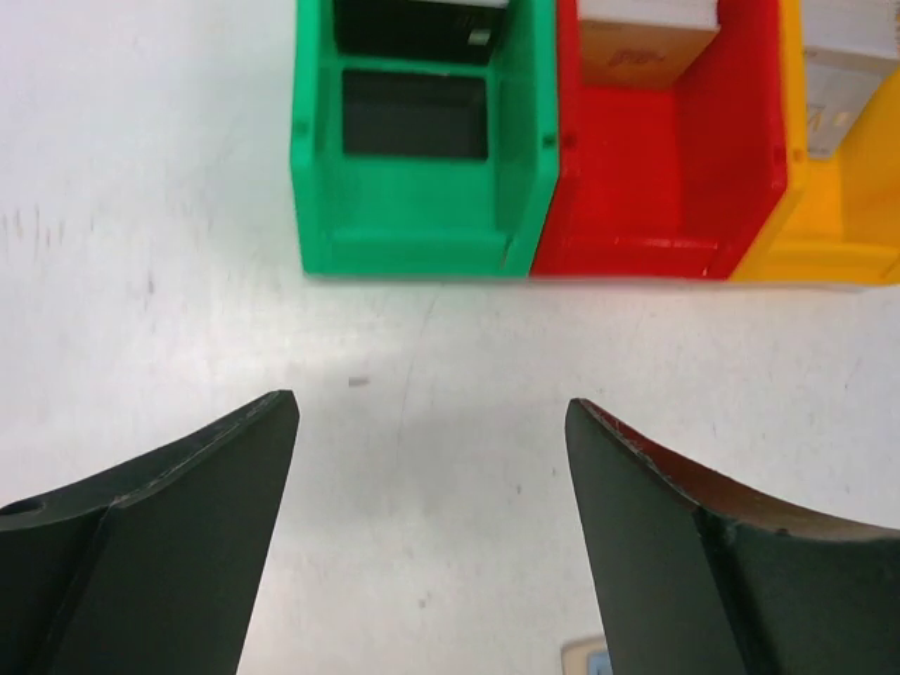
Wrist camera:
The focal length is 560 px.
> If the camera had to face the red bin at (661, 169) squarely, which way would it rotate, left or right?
right
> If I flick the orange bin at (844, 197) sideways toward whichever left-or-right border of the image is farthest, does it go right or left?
left
